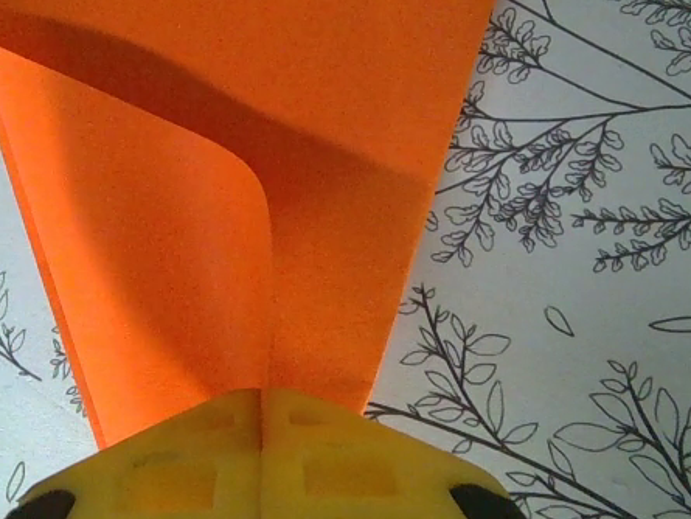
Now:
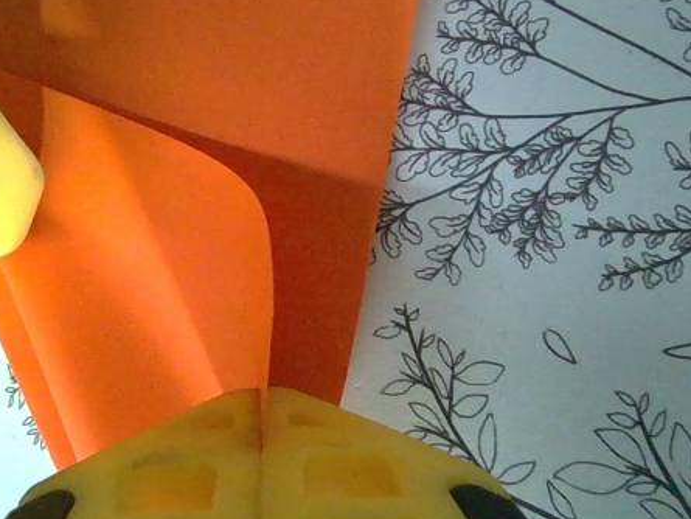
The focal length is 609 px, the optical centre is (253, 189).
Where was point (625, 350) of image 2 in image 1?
[616, 324]
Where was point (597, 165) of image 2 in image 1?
[591, 163]
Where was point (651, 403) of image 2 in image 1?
[639, 370]
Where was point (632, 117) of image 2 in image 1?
[622, 122]
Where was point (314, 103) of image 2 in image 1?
[343, 105]
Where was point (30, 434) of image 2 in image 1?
[73, 402]
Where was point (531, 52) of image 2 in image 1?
[535, 64]
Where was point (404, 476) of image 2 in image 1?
on the gripper
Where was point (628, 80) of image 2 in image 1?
[618, 90]
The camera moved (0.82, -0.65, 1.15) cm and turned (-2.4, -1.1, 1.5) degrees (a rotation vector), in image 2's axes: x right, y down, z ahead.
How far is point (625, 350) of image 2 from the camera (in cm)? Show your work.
Same point in image 1: (616, 324)
Lens distortion: small
With the camera's turn undone = (616, 324) rotated by (2.4, 1.1, -1.5) degrees = (632, 289)
Shift in y = 289 - 350 = -61 px
Pixels from centre = 289 - 189 = 100 px
Depth = (focal length * move down - pixels from centre * move ahead) / shift = (609 * (-0.65) - 100 * 1.15) / (-61) = (-395.85 - 115) / (-61) = -510.85 / (-61) = 8.4 cm
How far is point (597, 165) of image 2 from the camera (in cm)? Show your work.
Same point in image 1: (591, 163)
Lens distortion: small
With the camera's turn undone = (591, 163) rotated by (2.4, 1.1, -1.5) degrees = (606, 128)
Shift in y = 128 - 165 = -37 px
Pixels from centre = 128 - 189 = -61 px
Depth = (focal length * move down - pixels from centre * move ahead) / shift = (609 * (-0.65) - (-61) * 1.15) / (-37) = (-395.85 - (-70.15)) / (-37) = -325.7 / (-37) = 8.8 cm
